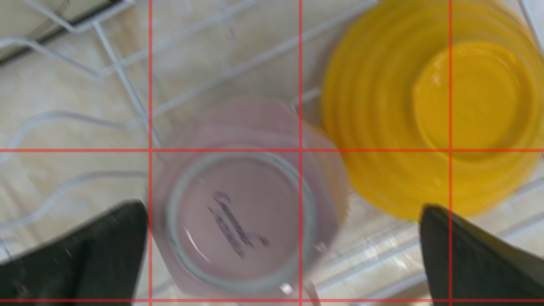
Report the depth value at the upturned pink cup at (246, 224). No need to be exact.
Roughly 0.14m.
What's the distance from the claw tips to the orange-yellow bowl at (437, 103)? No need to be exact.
Roughly 0.10m.
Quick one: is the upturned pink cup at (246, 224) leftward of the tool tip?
Yep.
